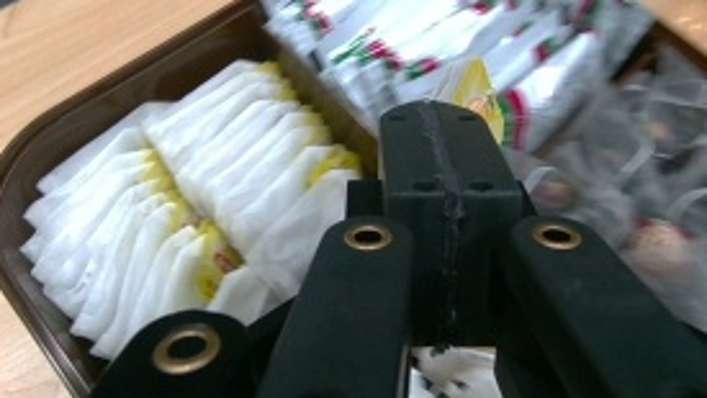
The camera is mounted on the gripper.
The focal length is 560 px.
Query: Please determine whether pixel (50,124) is closer to the camera than pixel (433,337). Yes or no?
Result: no
Query: Please determine whether pixel (240,44) is closer to the camera than pixel (78,234). Yes or no?
Result: no
Query: Give me the range from the camera to pixel (147,301). In millimetres, please.
Result: About 197mm from the camera.
Query: How far apart are pixel (147,301) and pixel (78,234) in real space, point to point? In millimetres, please.
Result: That's roughly 36mm.
